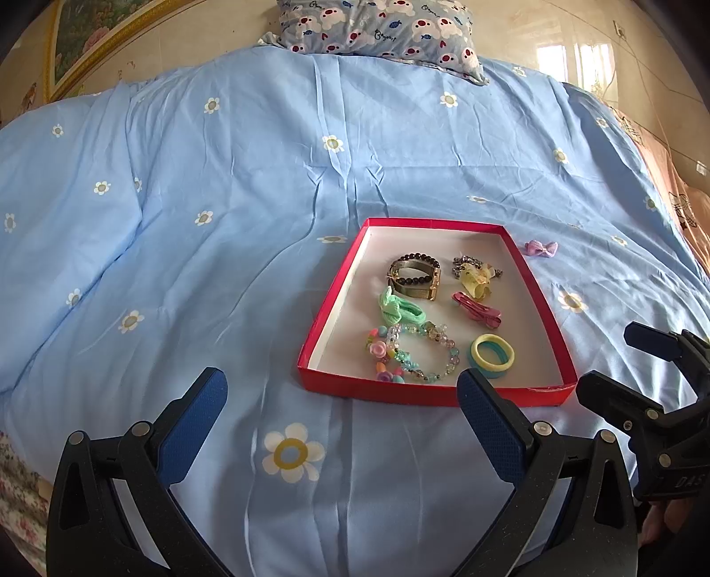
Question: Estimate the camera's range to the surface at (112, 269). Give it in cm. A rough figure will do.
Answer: 45 centimetres.

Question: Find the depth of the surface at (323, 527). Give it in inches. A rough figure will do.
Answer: 5 inches.

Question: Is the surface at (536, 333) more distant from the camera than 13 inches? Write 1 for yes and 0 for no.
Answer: 0

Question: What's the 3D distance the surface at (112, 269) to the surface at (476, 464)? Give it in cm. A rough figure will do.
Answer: 69 centimetres.

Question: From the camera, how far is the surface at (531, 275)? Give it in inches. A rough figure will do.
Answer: 10 inches.

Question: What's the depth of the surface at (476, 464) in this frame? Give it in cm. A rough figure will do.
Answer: 13 centimetres.

